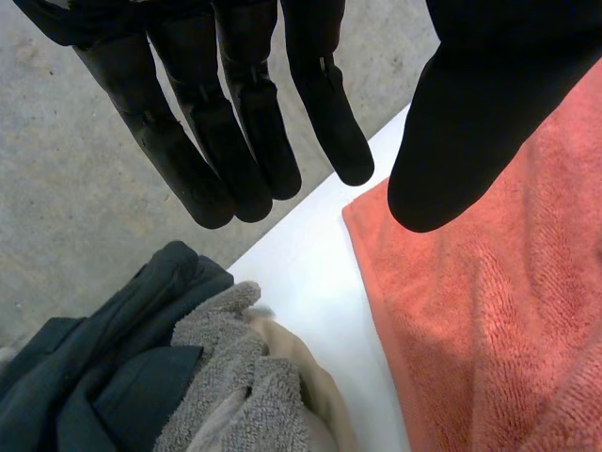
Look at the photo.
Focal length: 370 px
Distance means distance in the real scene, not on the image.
[INFO] point-to-point distance pixel (21, 367)–pixel (23, 63): 0.382 metres
[INFO] relative depth pixel (278, 240) wrt the grey-beige terry cloth at (235, 378): 0.296 metres
[INFO] dark green garment pixel: (103, 367)
